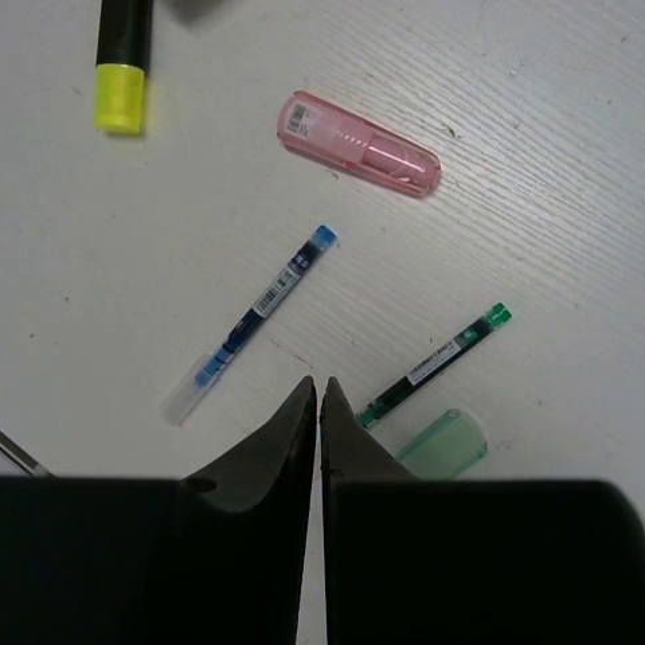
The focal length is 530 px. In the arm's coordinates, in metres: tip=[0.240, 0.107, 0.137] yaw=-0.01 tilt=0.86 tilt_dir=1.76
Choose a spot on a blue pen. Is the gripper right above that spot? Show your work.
Blue pen: pixel (190, 390)
Spot straight below the gripper: (386, 349)
Error right in the picture ≈ -0.112 m
Error up in the picture ≈ -0.026 m
Picture right, in the arm's axes = (cos(yaw), sin(yaw)) = (cos(-0.01), sin(-0.01)) = (1.000, -0.010)
Picture up, in the arm's axes = (-sin(yaw), cos(yaw)) = (0.010, 1.000)
Move = error right * picture right + error up * picture up = -0.112 * (1.000, -0.010) + (-0.026) * (0.010, 1.000) = (-0.112, -0.025) m
Target = tip + move = (0.240, 0.107) + (-0.112, -0.025) = (0.128, 0.082) m
Length of the move = sqrt((-0.112)^2 + (-0.025)^2) = 0.115 m
Lined up (within 0.02 m)? 0.115 >= 0.02, so no
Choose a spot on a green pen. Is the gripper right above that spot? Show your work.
Green pen: pixel (497, 316)
Spot straight below the gripper: (386, 349)
Error right in the picture ≈ 0.056 m
Error up in the picture ≈ 0.019 m
Picture right, in the arm's axes = (cos(yaw), sin(yaw)) = (cos(-0.01), sin(-0.01)) = (1.000, -0.010)
Picture up, in the arm's axes = (-sin(yaw), cos(yaw)) = (0.010, 1.000)
Move = error right * picture right + error up * picture up = 0.056 * (1.000, -0.010) + 0.019 * (0.010, 1.000) = (0.056, 0.018) m
Target = tip + move = (0.240, 0.107) + (0.056, 0.018) = (0.296, 0.125) m
Length of the move = sqrt(0.056^2 + 0.018^2) = 0.059 m
Lined up (within 0.02 m)? 0.059 >= 0.02, so no
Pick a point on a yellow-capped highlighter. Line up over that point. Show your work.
Yellow-capped highlighter: pixel (124, 19)
Spot straight below the gripper: (386, 349)
Error right in the picture ≈ -0.140 m
Error up in the picture ≈ 0.176 m
Picture right, in the arm's axes = (cos(yaw), sin(yaw)) = (cos(-0.01), sin(-0.01)) = (1.000, -0.010)
Picture up, in the arm's axes = (-sin(yaw), cos(yaw)) = (0.010, 1.000)
Move = error right * picture right + error up * picture up = -0.140 * (1.000, -0.010) + 0.176 * (0.010, 1.000) = (-0.138, 0.177) m
Target = tip + move = (0.240, 0.107) + (-0.138, 0.177) = (0.102, 0.284) m
Length of the move = sqrt((-0.138)^2 + 0.177^2) = 0.224 m
Already lined up (within 0.02 m)? 0.224 >= 0.02, so no
